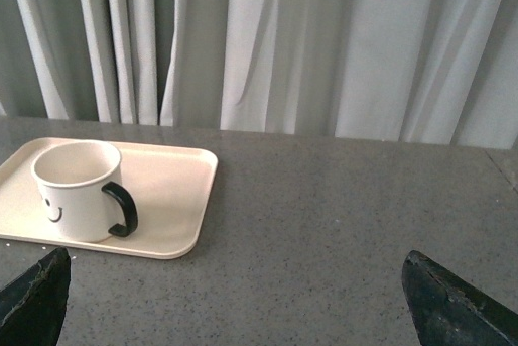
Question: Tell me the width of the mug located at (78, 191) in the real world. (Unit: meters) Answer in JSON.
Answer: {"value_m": 0.080}

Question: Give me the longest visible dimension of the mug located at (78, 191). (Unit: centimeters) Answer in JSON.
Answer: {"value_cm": 12.0}

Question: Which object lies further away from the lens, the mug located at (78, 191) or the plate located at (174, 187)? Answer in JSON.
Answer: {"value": "plate"}

